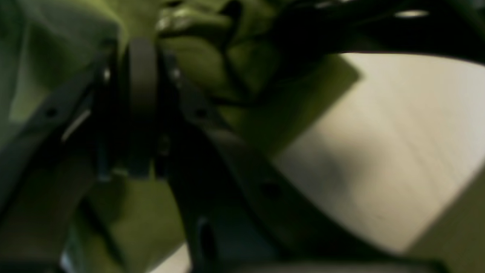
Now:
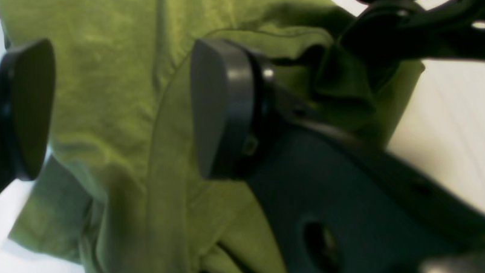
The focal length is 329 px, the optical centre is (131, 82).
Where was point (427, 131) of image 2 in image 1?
[360, 123]
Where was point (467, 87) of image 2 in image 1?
[398, 73]
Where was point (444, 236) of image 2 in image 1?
on the gripper
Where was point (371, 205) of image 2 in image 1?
on the gripper
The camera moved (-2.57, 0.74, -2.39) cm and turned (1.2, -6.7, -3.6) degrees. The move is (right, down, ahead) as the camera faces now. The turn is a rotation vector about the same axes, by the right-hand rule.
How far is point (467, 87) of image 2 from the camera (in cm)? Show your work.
Match in image 1: (398, 73)
Lens distortion: too large to triangulate
Depth by eye ≈ 23.4 cm
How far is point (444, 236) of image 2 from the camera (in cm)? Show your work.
Match in image 1: it moves with the camera, so can't triangulate
Depth by eye ≈ 4.5 cm
